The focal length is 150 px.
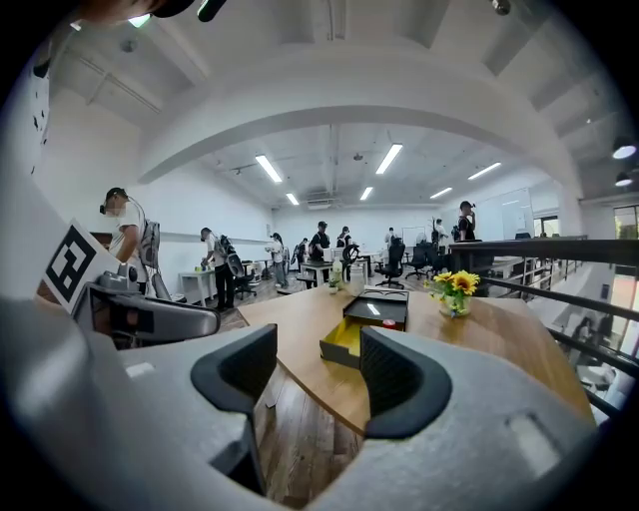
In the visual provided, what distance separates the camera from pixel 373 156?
3.56 meters

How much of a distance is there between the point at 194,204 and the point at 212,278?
1.74m

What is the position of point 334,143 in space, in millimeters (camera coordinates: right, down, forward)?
(371, -2504, 2961)

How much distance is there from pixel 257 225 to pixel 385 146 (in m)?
4.64

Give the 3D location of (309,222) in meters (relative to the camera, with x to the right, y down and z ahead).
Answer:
(-0.373, -1.243, 5.815)

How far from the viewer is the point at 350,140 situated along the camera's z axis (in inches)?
117.11

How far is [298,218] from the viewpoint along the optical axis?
5.87 meters

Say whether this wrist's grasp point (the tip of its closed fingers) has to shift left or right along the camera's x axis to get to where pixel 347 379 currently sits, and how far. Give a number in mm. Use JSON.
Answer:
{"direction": "right", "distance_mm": 71}

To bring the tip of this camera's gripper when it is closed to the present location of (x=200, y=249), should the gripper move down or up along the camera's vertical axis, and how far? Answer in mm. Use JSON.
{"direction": "up", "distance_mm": 157}

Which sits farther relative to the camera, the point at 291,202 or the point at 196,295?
the point at 291,202

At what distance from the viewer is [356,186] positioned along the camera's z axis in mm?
5399

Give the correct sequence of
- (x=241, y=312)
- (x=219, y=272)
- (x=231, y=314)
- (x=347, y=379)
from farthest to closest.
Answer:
(x=219, y=272) → (x=231, y=314) → (x=241, y=312) → (x=347, y=379)

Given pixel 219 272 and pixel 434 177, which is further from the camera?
pixel 434 177

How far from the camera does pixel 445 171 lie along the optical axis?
3.68 meters

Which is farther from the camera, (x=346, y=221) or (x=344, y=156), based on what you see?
(x=346, y=221)

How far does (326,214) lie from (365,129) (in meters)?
3.41

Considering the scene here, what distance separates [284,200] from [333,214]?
6.712 ft

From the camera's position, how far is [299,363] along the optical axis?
33.3cm

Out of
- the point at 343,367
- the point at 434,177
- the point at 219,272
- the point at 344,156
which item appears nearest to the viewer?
the point at 343,367

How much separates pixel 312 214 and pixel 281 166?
241.0 centimetres

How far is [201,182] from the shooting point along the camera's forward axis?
2.69 metres

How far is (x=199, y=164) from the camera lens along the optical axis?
2.56 meters

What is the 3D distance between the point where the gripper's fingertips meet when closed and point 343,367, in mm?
308

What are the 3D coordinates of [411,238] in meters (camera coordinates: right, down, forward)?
(3.526, -0.597, 5.167)

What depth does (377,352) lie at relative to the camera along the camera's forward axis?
0.07 m

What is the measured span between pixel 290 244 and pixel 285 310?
5213 mm

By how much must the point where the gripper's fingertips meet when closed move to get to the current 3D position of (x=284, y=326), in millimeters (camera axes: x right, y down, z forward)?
(-123, 223, 424)
